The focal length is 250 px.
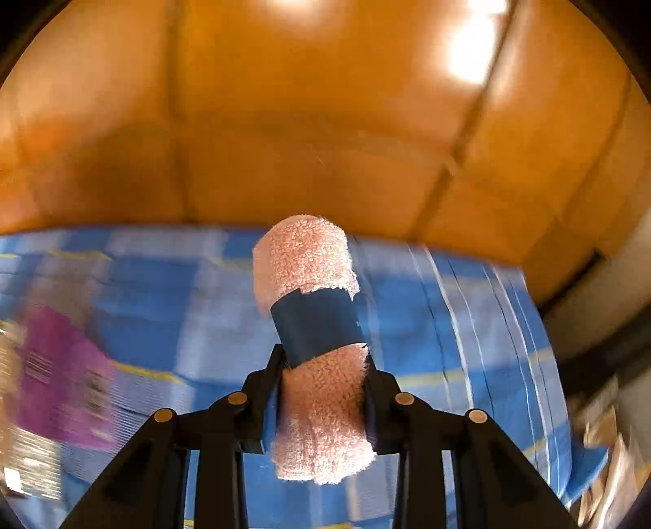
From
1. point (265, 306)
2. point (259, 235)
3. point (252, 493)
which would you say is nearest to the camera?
point (265, 306)

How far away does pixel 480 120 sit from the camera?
0.25 metres

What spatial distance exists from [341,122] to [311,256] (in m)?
0.25

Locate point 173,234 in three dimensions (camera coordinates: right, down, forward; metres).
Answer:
(-0.228, -0.076, 0.334)

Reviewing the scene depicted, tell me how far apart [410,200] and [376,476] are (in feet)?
1.28

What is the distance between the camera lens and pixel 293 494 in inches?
6.95

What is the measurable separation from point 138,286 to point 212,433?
30.2 centimetres

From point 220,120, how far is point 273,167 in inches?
4.04

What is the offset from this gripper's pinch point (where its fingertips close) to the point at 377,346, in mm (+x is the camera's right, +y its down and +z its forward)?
(69, 40, 166)

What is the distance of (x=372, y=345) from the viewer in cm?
29.5

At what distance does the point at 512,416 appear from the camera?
0.26m

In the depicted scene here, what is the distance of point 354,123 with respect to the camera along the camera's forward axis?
0.892ft

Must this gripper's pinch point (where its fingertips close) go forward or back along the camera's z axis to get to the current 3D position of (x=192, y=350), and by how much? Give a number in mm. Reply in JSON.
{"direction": "forward", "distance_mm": 116}

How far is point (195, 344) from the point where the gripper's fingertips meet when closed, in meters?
0.19

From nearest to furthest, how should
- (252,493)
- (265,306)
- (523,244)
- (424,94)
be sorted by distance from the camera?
(265,306) → (252,493) → (424,94) → (523,244)

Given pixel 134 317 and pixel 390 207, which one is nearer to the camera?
pixel 134 317

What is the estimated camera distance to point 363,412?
85 millimetres

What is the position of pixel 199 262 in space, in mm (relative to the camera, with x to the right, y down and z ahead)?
(-166, -29, 314)

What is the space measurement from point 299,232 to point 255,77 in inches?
9.57

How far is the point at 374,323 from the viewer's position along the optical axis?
12.36 inches

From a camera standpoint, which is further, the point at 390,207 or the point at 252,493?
the point at 390,207

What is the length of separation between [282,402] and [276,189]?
0.32 metres

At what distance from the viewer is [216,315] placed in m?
0.28

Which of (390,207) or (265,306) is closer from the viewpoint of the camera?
(265,306)

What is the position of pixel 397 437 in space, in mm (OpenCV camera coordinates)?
(24, 48, 64)

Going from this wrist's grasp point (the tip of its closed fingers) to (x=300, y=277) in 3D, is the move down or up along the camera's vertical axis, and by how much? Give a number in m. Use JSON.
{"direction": "up", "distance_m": 0.039}

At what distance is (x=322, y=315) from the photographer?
99 mm
